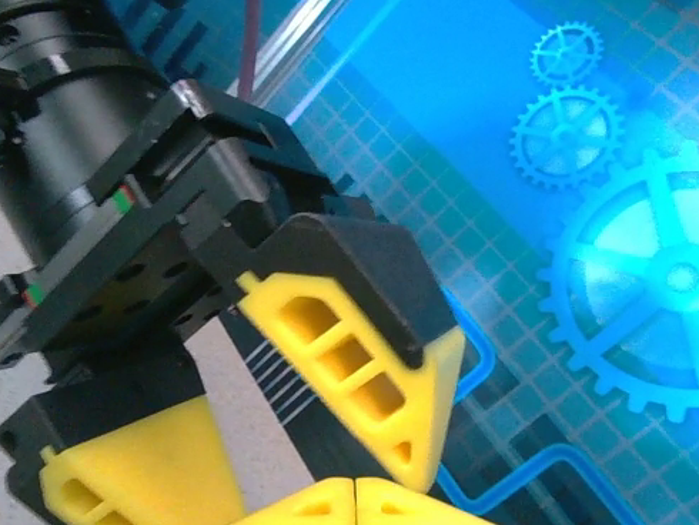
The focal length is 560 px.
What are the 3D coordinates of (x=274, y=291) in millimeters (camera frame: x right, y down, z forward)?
(-15, 6, 111)

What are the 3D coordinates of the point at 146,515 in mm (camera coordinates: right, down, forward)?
(-52, 65, 138)

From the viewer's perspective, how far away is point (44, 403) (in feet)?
0.45

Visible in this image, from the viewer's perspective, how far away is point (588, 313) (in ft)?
2.00

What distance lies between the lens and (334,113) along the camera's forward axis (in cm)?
82.7

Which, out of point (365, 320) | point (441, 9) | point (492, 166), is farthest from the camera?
point (441, 9)

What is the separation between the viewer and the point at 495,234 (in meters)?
0.68

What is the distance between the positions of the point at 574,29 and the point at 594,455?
49.2cm

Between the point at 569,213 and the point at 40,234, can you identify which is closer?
the point at 40,234

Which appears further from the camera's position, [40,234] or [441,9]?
[441,9]

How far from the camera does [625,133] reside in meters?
0.63

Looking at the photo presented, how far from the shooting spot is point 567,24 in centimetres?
68.4

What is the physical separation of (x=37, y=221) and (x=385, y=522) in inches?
4.44

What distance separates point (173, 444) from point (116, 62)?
0.11 metres

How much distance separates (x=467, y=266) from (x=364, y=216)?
552mm

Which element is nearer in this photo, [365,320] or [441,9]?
[365,320]

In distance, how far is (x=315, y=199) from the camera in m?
0.14

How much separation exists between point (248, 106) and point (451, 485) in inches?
23.74

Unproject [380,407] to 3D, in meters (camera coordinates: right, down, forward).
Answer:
(0.007, 0.032, 0.121)

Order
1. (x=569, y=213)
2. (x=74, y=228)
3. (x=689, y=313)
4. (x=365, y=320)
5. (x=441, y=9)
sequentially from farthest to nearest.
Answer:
(x=441, y=9) > (x=569, y=213) > (x=689, y=313) > (x=74, y=228) > (x=365, y=320)

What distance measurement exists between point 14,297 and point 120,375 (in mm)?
40

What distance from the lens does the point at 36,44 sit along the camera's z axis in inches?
5.68

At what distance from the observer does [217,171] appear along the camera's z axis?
10.9 cm
